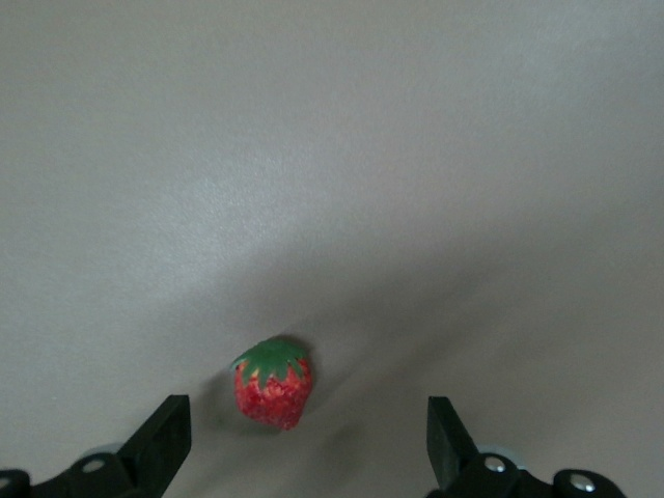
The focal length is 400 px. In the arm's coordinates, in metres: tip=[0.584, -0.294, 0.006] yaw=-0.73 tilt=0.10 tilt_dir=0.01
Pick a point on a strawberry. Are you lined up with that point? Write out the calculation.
Strawberry: pixel (273, 374)
Where the gripper would land: (310, 405)
Gap right in the image: about -0.014 m
Gap up in the image: about 0.016 m
Image right, in the arm's axes = (cos(yaw), sin(yaw)) = (cos(-0.73), sin(-0.73)) = (0.745, -0.667)
Image up, in the arm's axes = (-sin(yaw), cos(yaw)) = (0.667, 0.745)
Move = gap right * image right + gap up * image up = -0.014 * (0.745, -0.667) + 0.016 * (0.667, 0.745) = (0.000, 0.021) m
New position = tip + move = (0.584, -0.294) + (0.000, 0.021) = (0.584, -0.273) m
Length of the move = sqrt(0.000^2 + 0.021^2) = 0.021 m
Lined up (within 0.02 m)? 0.021 >= 0.02, so no
